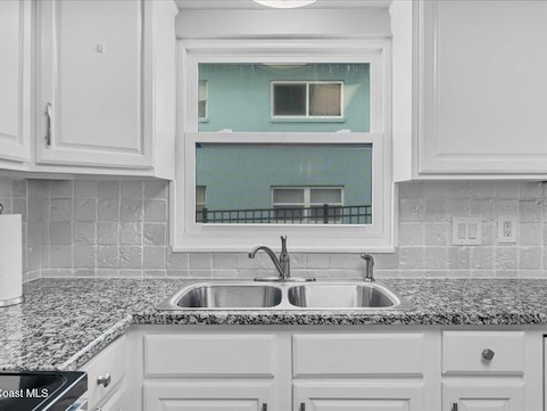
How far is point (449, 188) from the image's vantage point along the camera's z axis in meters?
2.11

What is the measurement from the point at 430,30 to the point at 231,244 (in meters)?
1.28

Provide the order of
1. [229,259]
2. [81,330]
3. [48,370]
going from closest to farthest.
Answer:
[48,370] < [81,330] < [229,259]

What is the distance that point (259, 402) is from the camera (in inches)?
58.9

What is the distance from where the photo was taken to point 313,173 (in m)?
2.23

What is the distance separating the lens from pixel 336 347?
4.89ft

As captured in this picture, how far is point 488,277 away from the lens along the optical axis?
210 cm

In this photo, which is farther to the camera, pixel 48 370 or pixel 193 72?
pixel 193 72

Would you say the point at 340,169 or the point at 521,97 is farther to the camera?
the point at 340,169

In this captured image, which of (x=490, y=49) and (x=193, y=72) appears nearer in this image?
(x=490, y=49)

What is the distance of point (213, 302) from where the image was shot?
204cm

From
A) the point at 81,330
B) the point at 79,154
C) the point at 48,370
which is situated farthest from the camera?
the point at 79,154

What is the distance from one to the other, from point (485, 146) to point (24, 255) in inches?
79.9

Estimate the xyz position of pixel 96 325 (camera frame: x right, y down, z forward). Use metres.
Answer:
(-0.52, 0.35, 1.36)

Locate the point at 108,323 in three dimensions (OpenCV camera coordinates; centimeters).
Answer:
(-49, 35, 137)

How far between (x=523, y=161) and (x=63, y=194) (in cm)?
203

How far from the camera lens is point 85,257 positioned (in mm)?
2175

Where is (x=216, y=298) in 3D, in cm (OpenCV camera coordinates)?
(-25, 42, 204)

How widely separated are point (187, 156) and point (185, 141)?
2.8 inches

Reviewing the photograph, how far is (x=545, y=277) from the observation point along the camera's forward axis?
2.09 metres

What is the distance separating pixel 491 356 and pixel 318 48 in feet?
5.03

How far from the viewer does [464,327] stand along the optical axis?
1496 mm

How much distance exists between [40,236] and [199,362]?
1162 millimetres
